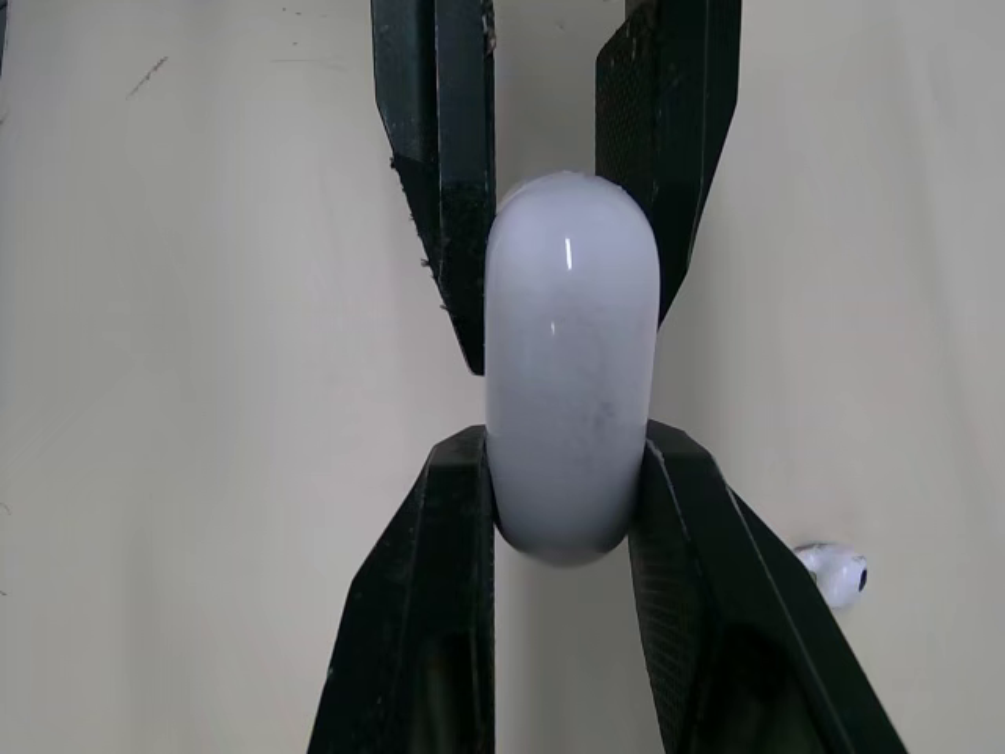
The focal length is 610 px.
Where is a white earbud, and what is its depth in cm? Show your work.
Position in the image: (839, 569)
Edges: (822, 544), (857, 598)
Size in the image = √((857 - 822)² + (598 - 544)²) = 64 px
Physical size ≈ 1.8 cm
Distance = focal length × physical size / size in the image = 610 × 1.8 / 64 = 17.2 cm
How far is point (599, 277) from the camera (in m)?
0.068
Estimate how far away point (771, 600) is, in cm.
6.2
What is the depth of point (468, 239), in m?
0.084
